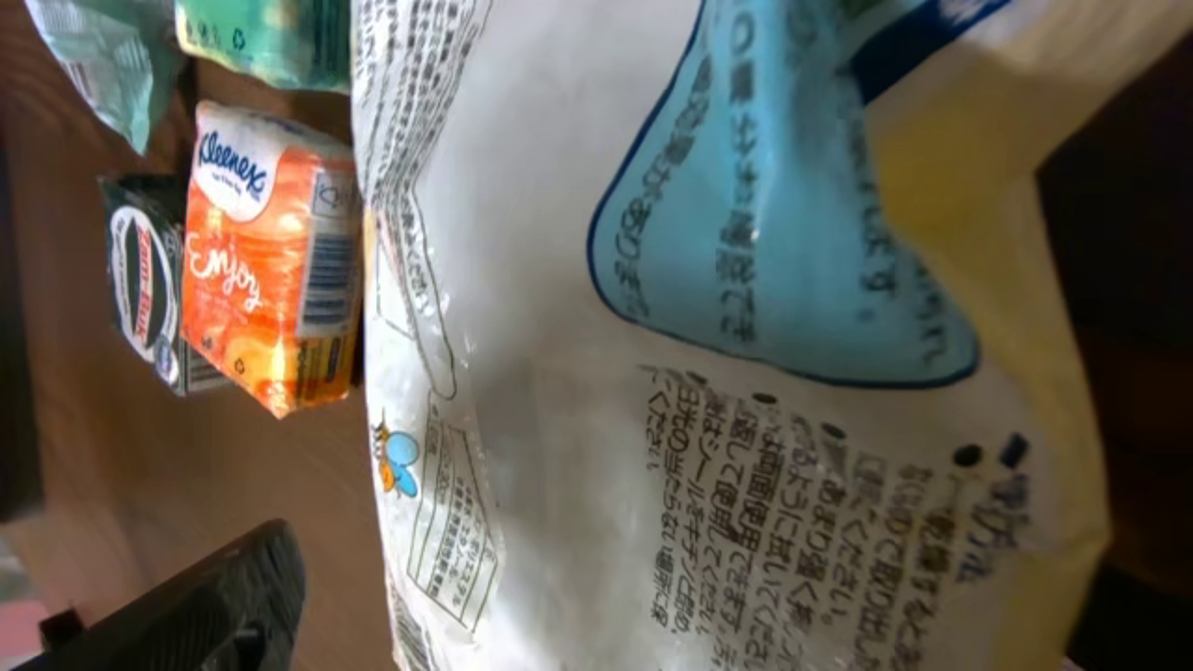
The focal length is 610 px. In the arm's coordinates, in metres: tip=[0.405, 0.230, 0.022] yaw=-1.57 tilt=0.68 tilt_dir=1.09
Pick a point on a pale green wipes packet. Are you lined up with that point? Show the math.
Pale green wipes packet: pixel (109, 36)
Spot straight below the gripper: (589, 554)
Gap right in the image: about -0.187 m
Gap up in the image: about 0.113 m
Image right, in the arm's axes = (cos(yaw), sin(yaw)) = (cos(-1.57), sin(-1.57)) = (0.001, -1.000)
Image up, in the arm's axes = (-sin(yaw), cos(yaw)) = (1.000, 0.001)
Move = gap right * image right + gap up * image up = -0.187 * (0.001, -1.000) + 0.113 * (1.000, 0.001) = (0.113, 0.187) m
New position = tip + move = (0.405, 0.230) + (0.113, 0.187) = (0.518, 0.417) m
Length of the move = sqrt(0.113^2 + 0.187^2) = 0.218 m
Lined up (within 0.02 m)? 0.218 >= 0.02, so no
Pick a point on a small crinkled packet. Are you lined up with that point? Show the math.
Small crinkled packet: pixel (271, 278)
Spot straight below the gripper: (589, 554)
Gap right in the image: about -0.107 m
Gap up in the image: about 0.039 m
Image right, in the arm's axes = (cos(yaw), sin(yaw)) = (cos(-1.57), sin(-1.57)) = (0.001, -1.000)
Image up, in the arm's axes = (-sin(yaw), cos(yaw)) = (1.000, 0.001)
Move = gap right * image right + gap up * image up = -0.107 * (0.001, -1.000) + 0.039 * (1.000, 0.001) = (0.039, 0.107) m
New position = tip + move = (0.405, 0.230) + (0.039, 0.107) = (0.444, 0.337) m
Length of the move = sqrt(0.039^2 + 0.107^2) = 0.114 m
Lined up (within 0.02 m)? 0.114 >= 0.02, so no
